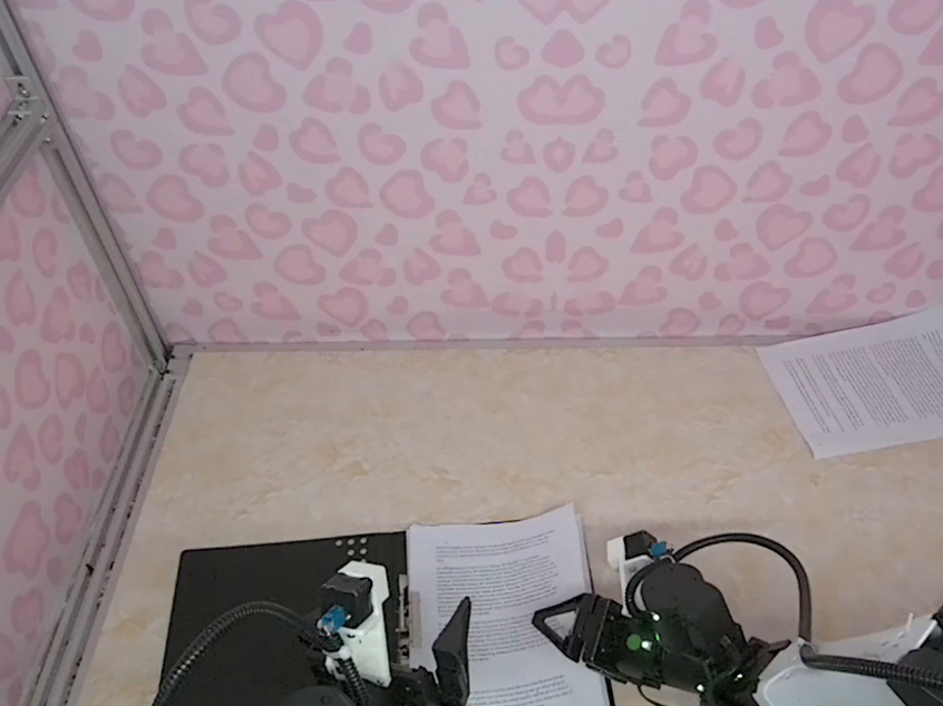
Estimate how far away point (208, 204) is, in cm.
108.2
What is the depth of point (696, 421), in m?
1.148
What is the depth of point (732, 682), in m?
0.711
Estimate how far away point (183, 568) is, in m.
0.998
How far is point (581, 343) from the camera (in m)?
1.251
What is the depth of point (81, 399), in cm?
108.8
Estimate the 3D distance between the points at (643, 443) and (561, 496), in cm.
14.4
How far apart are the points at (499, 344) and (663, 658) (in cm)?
60.5
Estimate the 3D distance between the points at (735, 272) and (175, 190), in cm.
76.2
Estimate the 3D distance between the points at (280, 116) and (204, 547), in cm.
53.0
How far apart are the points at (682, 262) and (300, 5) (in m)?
0.584
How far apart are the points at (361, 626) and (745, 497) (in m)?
0.620
